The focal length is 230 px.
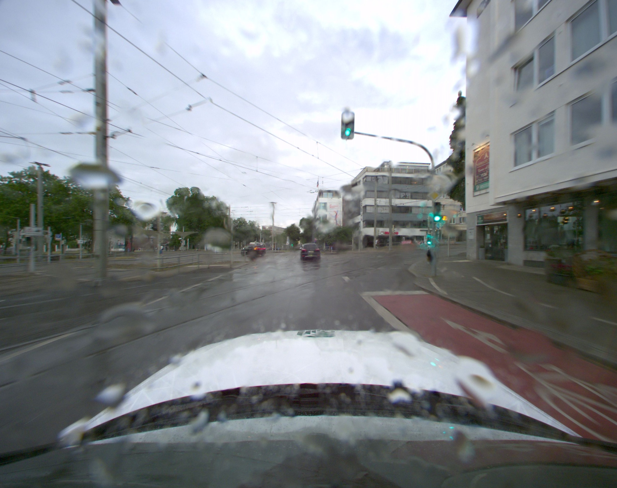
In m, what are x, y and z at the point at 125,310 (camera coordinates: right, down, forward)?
(-4.44, 1.58, 5.47)

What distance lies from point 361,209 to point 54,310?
50.0 metres

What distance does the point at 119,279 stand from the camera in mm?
10458

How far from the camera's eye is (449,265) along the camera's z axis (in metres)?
13.2

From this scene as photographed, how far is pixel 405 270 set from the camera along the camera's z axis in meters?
12.7

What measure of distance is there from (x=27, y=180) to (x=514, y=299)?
2633 inches

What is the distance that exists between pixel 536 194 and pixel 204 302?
1349 cm

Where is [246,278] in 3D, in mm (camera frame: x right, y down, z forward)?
(-2930, 1565, 10181)

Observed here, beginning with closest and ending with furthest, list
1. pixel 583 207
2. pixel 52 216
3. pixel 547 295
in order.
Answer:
pixel 547 295, pixel 583 207, pixel 52 216

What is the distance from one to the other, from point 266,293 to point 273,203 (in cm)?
4939

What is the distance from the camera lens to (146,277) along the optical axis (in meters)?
10.2

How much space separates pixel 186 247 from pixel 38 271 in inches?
2629

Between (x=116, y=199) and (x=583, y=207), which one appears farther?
(x=116, y=199)

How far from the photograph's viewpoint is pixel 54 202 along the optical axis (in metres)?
39.2

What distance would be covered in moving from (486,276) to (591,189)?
195 inches

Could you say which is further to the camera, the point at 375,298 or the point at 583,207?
the point at 583,207

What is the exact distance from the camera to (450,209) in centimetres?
5016

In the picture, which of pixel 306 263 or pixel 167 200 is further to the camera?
pixel 167 200

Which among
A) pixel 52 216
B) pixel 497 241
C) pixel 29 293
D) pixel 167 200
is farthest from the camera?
pixel 167 200

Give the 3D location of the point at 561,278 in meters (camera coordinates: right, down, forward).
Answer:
(7.97, 1.13, 7.40)

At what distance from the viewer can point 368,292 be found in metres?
7.15

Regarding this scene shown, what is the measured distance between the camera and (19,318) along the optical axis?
5068 mm

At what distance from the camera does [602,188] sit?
8.52 meters
